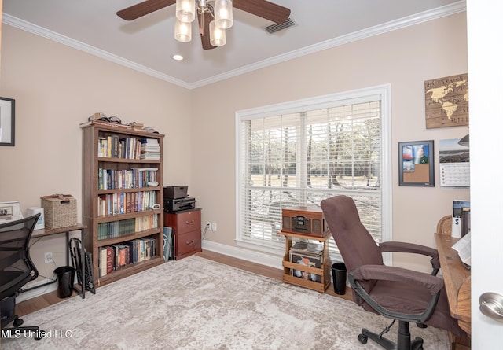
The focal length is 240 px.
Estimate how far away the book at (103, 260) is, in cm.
289.6
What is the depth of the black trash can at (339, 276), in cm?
260.4
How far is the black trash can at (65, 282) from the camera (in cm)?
252.5
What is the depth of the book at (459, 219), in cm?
202.4
